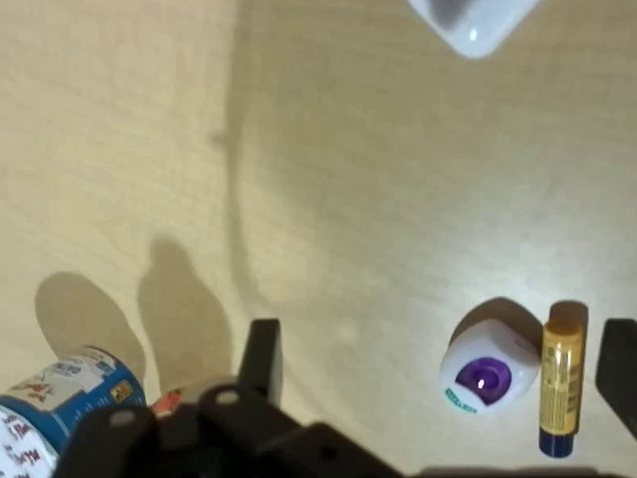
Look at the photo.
1. Set the gripper width for the white container near 492,360: how wide is it?
~3.9 centimeters
